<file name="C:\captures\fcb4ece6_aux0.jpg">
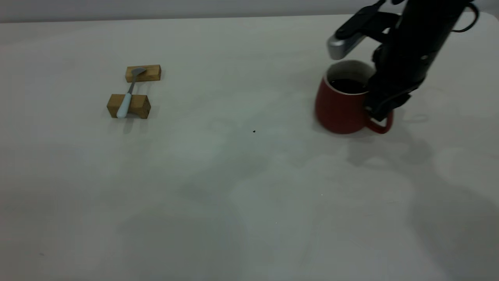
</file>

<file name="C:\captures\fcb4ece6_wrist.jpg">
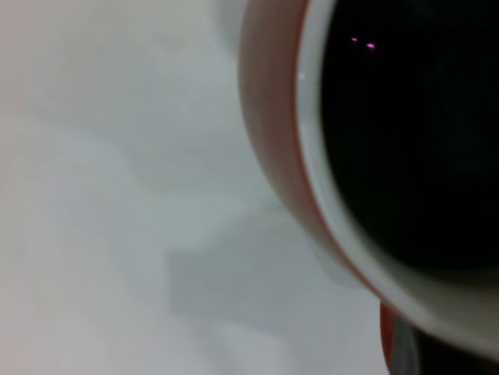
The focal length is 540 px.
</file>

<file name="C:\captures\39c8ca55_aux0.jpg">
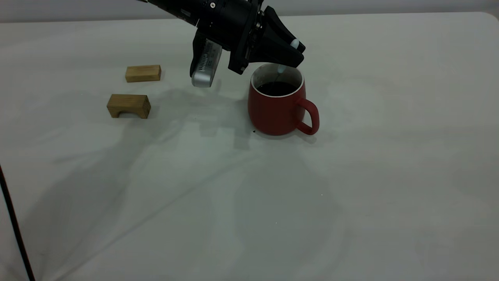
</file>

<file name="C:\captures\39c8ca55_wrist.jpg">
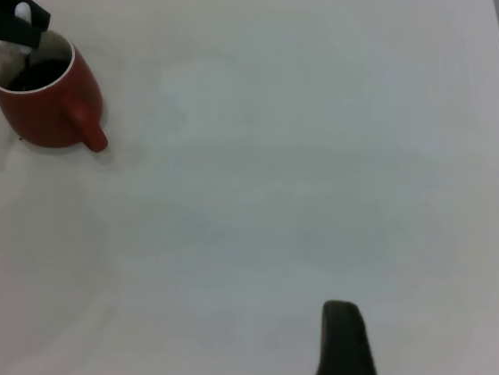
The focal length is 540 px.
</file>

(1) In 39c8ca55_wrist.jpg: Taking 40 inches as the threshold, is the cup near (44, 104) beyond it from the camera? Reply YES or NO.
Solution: NO
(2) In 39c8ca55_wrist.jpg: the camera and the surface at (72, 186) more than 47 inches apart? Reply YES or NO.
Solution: NO
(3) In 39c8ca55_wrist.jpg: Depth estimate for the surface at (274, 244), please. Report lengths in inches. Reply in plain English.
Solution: Roughly 19.9 inches from the viewpoint.
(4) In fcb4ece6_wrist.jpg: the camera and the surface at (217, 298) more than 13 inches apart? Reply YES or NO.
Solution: NO
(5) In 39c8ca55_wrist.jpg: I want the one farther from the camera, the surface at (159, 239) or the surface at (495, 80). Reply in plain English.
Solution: The surface at (495, 80) lies farther out.
